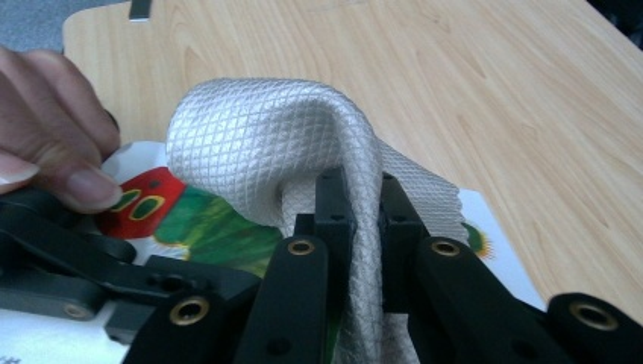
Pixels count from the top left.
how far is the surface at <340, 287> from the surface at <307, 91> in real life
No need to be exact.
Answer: 57 mm
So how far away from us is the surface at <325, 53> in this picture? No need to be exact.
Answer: 350 mm
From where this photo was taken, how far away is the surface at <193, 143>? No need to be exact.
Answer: 108 mm
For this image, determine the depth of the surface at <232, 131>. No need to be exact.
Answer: 103 mm
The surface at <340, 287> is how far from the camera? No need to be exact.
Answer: 79 mm
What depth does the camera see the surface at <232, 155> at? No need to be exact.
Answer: 105 mm
